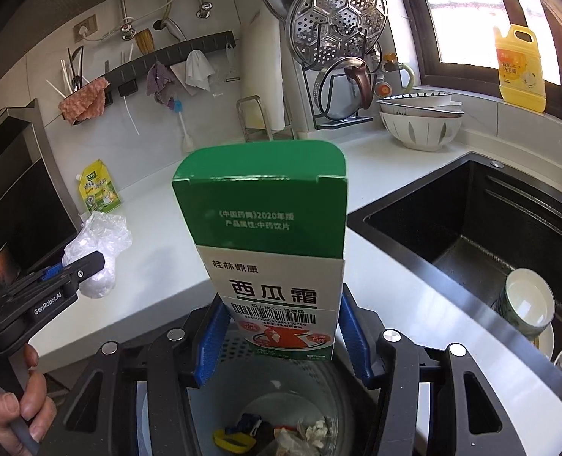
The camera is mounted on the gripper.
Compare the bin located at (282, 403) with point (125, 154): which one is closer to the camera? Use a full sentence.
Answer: Of the two, the bin located at (282, 403) and point (125, 154), the one nearest the camera is the bin located at (282, 403).
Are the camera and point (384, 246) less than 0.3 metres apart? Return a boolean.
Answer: true
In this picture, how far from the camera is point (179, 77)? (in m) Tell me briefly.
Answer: Point (179, 77) is at a depth of 0.557 metres.
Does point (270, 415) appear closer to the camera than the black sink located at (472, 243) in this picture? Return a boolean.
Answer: true
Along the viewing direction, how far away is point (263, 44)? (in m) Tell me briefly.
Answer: The distance from the camera to point (263, 44) is 0.462 metres.
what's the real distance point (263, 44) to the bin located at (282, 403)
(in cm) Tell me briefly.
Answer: Point (263, 44) and the bin located at (282, 403) are 82.6 centimetres apart.
